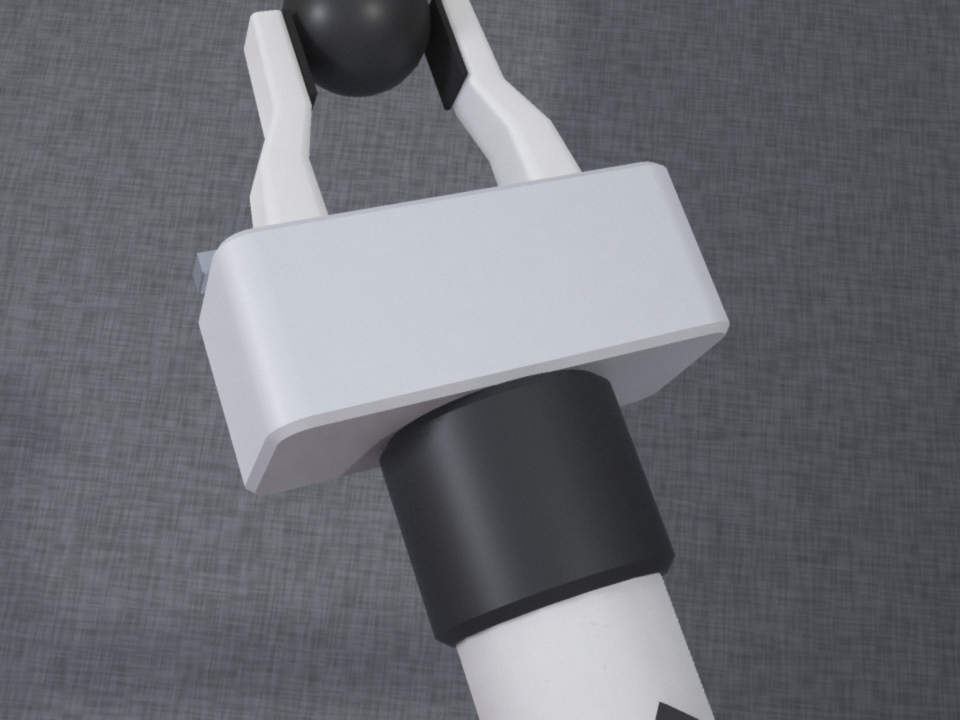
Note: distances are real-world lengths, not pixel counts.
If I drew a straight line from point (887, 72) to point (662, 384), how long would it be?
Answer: 3.8 feet
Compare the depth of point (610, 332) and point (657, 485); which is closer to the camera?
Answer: point (610, 332)
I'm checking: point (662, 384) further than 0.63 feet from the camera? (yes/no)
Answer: yes
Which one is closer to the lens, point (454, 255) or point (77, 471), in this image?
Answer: point (454, 255)
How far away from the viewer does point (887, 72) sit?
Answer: 4.6 feet
